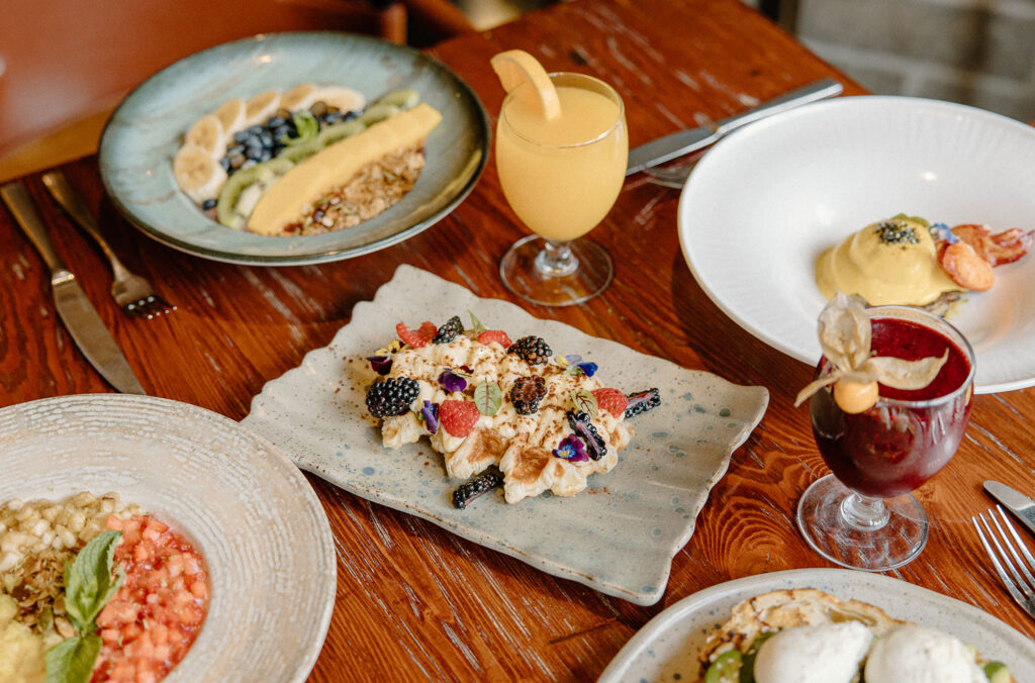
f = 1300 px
**How broad is the glass of orange juice at (560,186)?
[A] 6 inches [B] 3 inches [C] 12 inches [D] 1 inch**
[B]

**Please identify which of the silver knife at (725,126) and the stemmed glass at (887,447) is nearest the camera.
[A] the stemmed glass [B] the silver knife**
[A]

**I'd like the distance from the camera to the speckled glaze platter at (537,526).
[A] 12 inches [B] 27 inches [C] 39 inches [D] 18 inches**
[B]

**Could you tell me how long the glass of orange juice at (560,186) is in the real world?
[A] 15 inches [B] 24 inches [C] 6 inches [D] 9 inches**
[C]

**I'm wondering how far the silver knife at (725,126) is from the stemmed glass at (887,447).
[A] 24 inches [B] 40 inches [C] 15 inches [D] 9 inches**
[C]

